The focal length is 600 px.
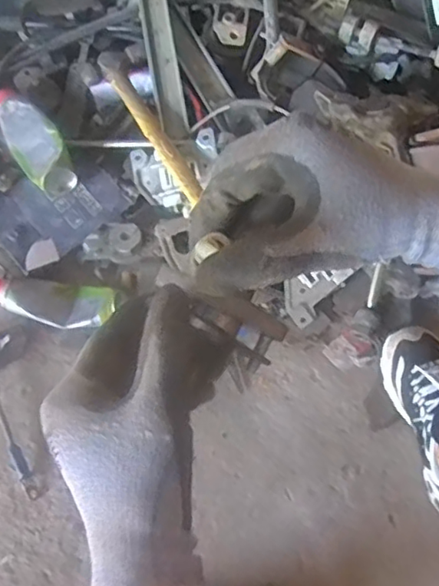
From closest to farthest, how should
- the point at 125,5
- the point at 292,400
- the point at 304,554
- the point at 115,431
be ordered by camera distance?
the point at 115,431 → the point at 304,554 → the point at 292,400 → the point at 125,5

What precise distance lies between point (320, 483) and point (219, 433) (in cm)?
15.4

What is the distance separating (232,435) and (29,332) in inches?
12.96

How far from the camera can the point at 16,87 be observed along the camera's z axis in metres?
0.967

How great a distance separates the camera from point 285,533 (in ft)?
2.565

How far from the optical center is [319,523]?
784 millimetres

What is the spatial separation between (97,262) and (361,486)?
0.501 meters

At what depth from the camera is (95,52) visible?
0.996 metres

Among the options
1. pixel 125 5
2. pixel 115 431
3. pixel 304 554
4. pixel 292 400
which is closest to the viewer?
pixel 115 431

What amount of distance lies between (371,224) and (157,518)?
6.49 inches

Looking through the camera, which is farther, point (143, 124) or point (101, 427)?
point (143, 124)

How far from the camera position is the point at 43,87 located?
0.951m

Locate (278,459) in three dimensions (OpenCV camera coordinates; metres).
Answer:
(0.083, 0.232, 0.819)

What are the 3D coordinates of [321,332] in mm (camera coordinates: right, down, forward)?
(150, 59, 876)

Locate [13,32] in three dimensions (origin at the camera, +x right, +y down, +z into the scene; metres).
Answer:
(-0.341, -0.429, 1.014)

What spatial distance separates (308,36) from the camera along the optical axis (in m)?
0.948

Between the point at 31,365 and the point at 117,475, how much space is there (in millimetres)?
649

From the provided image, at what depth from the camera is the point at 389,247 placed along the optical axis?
291mm

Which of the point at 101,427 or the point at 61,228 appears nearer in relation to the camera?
the point at 101,427

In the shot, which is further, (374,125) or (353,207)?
(374,125)

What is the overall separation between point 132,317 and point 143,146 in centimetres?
62.2

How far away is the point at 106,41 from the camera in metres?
0.996

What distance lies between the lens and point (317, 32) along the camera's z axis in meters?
0.933
